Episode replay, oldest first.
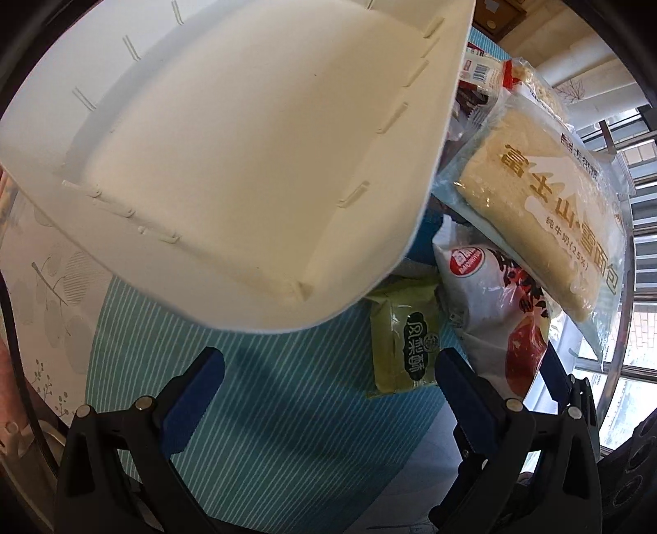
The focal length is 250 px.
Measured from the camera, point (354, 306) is 117 mm away.
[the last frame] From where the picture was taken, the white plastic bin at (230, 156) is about 111 mm away.
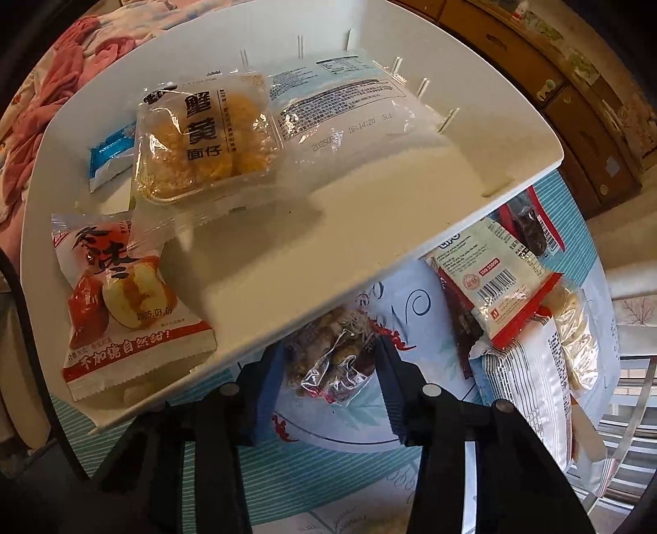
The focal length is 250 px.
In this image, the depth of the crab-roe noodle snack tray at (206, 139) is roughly 111 mm.
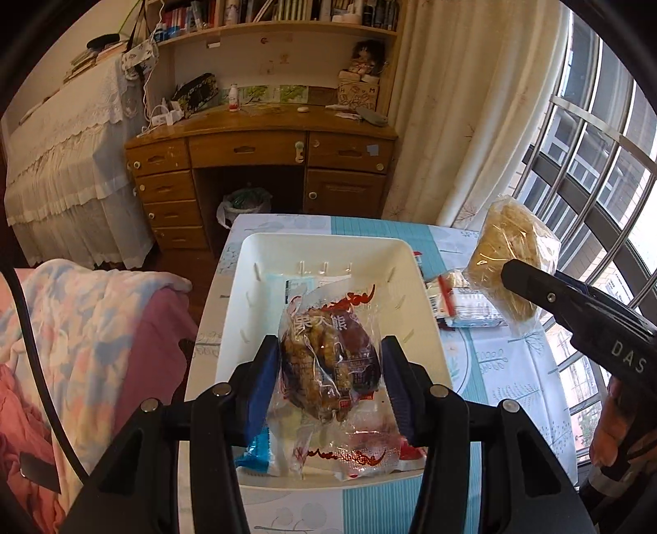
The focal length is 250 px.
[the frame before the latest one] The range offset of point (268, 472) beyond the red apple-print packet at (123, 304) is 34 mm.
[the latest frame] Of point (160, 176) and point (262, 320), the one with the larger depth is point (160, 176).
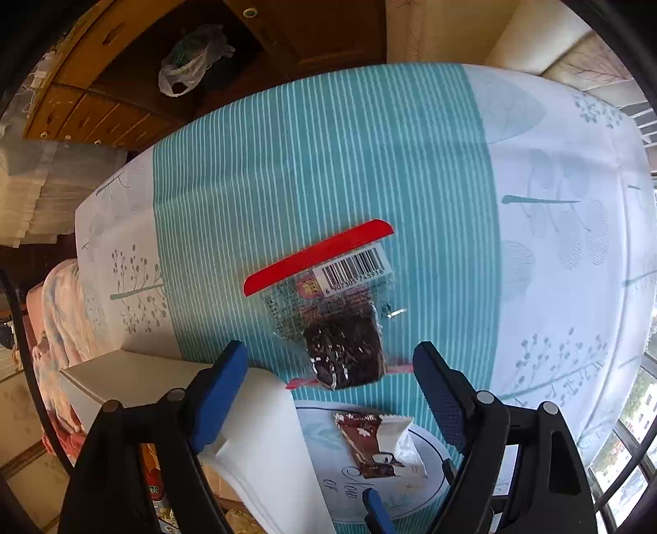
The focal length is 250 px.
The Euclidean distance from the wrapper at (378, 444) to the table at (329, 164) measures 171 mm.
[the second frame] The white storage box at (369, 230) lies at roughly 159 mm from the camera.
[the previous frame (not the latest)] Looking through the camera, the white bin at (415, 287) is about 338 mm away.
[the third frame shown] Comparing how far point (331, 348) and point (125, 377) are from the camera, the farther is point (125, 377).
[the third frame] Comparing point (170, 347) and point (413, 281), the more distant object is point (170, 347).
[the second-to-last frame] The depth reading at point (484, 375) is 327 mm.
